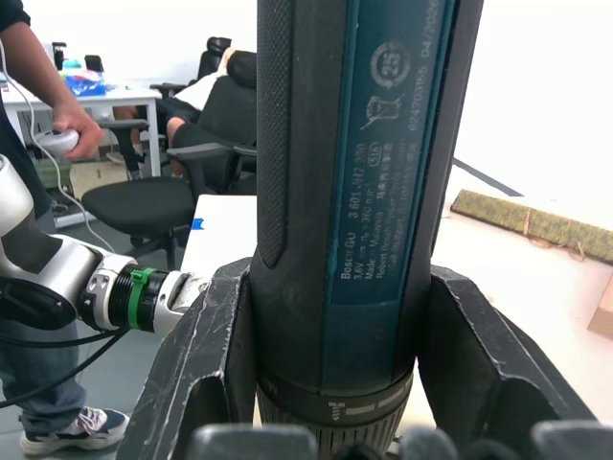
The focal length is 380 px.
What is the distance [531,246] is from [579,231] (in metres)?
0.080

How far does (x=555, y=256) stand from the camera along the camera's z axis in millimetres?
603

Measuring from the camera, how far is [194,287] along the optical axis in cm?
33.3

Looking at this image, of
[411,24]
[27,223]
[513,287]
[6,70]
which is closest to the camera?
[411,24]

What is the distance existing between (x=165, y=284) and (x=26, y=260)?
10.6 centimetres

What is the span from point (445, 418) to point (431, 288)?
0.079 ft

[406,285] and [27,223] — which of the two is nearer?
[406,285]

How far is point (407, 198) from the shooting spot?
0.199 ft

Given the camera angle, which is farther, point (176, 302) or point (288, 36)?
point (176, 302)

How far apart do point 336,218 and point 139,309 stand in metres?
0.306

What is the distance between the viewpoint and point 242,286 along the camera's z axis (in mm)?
74

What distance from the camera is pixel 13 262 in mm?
289

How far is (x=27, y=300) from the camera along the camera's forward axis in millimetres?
297

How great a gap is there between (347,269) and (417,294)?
0.057ft

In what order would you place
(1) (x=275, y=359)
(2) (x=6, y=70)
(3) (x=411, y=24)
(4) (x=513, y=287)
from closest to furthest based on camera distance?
(3) (x=411, y=24)
(1) (x=275, y=359)
(4) (x=513, y=287)
(2) (x=6, y=70)

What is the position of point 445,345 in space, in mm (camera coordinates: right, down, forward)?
(26, 22, 70)

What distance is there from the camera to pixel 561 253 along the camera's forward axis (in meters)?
0.615

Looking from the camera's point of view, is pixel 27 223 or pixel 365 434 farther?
pixel 27 223

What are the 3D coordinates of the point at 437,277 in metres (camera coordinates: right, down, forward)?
(0.026, 0.009, 0.075)

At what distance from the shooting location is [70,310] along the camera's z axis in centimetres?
31.1

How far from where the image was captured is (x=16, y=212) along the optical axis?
280mm

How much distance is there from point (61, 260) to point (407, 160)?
0.339 meters

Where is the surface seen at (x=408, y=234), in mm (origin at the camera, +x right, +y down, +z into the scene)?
(17, 1, 63)
